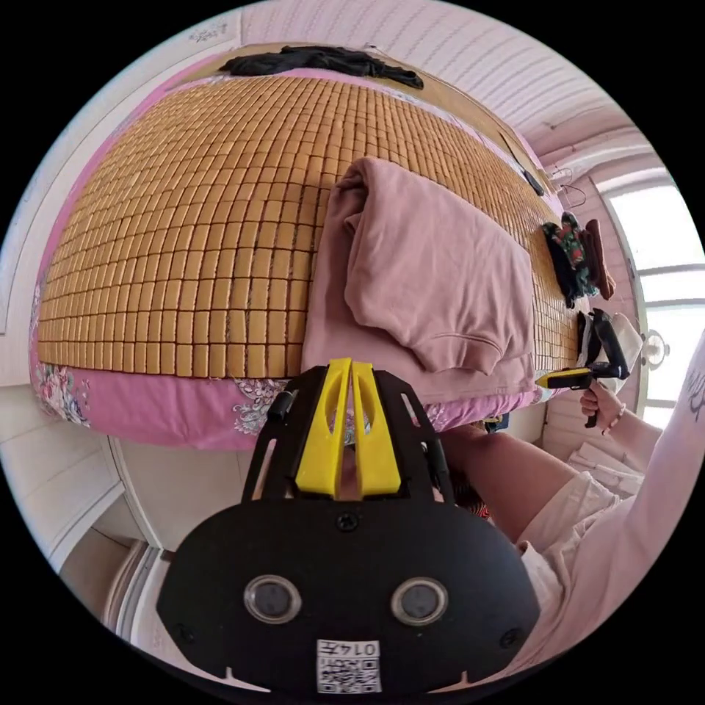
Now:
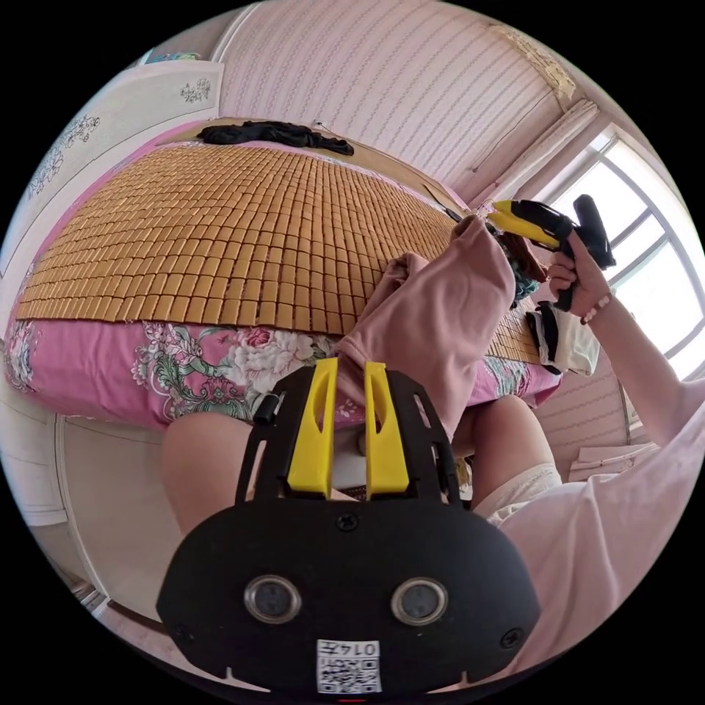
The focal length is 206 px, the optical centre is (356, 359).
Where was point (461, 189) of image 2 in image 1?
[535, 140]
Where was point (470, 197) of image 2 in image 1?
[543, 151]
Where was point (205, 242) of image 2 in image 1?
[280, 253]
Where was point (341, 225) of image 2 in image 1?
hidden
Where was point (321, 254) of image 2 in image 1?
hidden
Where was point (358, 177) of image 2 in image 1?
[437, 124]
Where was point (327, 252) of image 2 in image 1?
hidden
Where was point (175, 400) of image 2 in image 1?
hidden
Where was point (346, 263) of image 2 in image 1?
hidden
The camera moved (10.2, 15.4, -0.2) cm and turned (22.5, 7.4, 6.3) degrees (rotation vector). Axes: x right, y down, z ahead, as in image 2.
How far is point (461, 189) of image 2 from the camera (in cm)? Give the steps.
Match in image 1: (535, 140)
Lens distortion: too large to triangulate
Depth by eye ≈ 145.6 cm
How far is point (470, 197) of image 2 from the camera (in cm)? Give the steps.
Match in image 1: (543, 151)
Lens distortion: too large to triangulate
Depth by eye ≈ 152.0 cm
